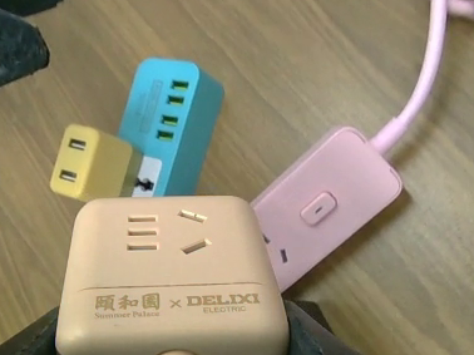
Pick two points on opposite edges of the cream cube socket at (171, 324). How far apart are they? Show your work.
Physical size ≈ 5.4 cm
Edge pixels: (57, 328), (287, 321)
Size in the image = √((287 - 57)² + (328 - 321)²) = 230 px
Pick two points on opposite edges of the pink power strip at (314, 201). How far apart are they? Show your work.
Physical size ≈ 4.5 cm
Edge pixels: (287, 169), (346, 239)
Size in the image = √((346 - 287)² + (239 - 169)²) = 92 px
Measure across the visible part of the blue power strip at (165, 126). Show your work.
Physical size ≈ 5.7 cm
Edge pixels: (123, 114), (209, 139)
Size in the image = √((209 - 123)² + (139 - 114)²) = 90 px
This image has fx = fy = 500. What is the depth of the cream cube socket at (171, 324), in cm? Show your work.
Depth = focal length · physical size / size in the image = 500 · 5.4 / 230 = 11.7 cm
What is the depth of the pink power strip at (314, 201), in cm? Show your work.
Depth = focal length · physical size / size in the image = 500 · 4.5 / 92 = 24.5 cm
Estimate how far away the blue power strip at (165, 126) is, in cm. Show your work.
Depth = focal length · physical size / size in the image = 500 · 5.7 / 90 = 31.7 cm
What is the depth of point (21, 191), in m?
0.402
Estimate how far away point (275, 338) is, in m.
0.116
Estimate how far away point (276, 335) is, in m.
0.116
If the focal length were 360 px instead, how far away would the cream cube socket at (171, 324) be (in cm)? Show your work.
Depth = focal length · physical size / size in the image = 360 · 5.4 / 230 = 8.5 cm
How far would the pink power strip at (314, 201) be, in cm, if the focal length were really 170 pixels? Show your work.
Depth = focal length · physical size / size in the image = 170 · 4.5 / 92 = 8.3 cm
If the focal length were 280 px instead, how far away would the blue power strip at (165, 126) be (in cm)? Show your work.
Depth = focal length · physical size / size in the image = 280 · 5.7 / 90 = 17.7 cm
